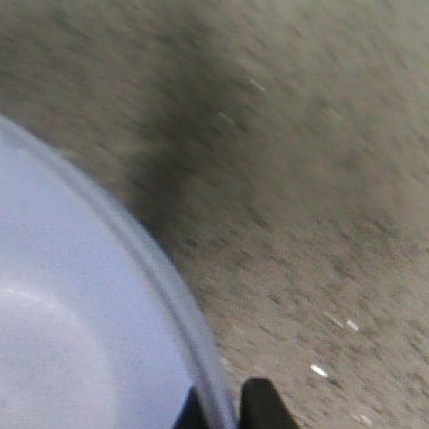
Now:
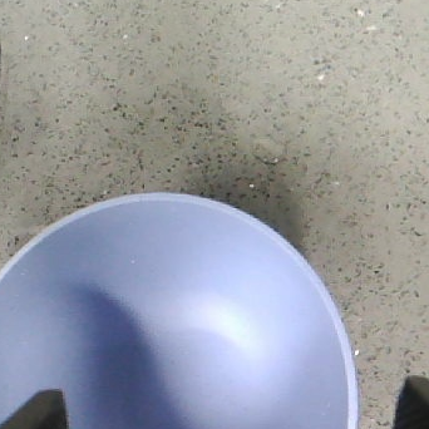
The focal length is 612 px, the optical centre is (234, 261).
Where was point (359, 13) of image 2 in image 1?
out of view
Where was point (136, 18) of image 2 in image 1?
out of view
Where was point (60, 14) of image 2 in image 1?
out of view
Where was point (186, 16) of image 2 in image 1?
out of view
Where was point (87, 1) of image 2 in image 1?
out of view
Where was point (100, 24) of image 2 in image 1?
out of view
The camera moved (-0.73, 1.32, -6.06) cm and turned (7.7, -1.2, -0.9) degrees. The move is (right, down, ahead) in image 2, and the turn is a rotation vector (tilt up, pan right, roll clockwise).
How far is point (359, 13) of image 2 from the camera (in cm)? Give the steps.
Same point in image 1: out of view, so can't triangulate
Depth by eye ≈ 32.5 cm
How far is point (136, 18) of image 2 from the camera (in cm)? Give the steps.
Same point in image 1: out of view, so can't triangulate
Depth by eye ≈ 34.8 cm
